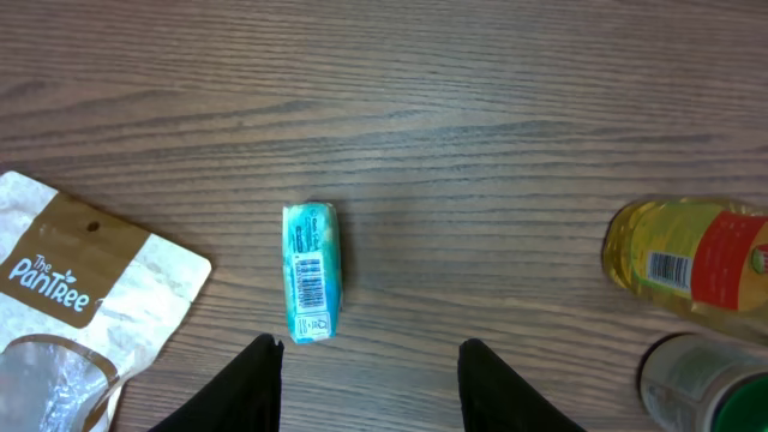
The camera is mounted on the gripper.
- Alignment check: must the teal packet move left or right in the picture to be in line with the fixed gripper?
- Right
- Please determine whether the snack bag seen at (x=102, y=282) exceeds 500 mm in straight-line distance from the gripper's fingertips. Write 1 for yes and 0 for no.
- 0
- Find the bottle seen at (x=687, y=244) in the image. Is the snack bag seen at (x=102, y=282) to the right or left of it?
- Left
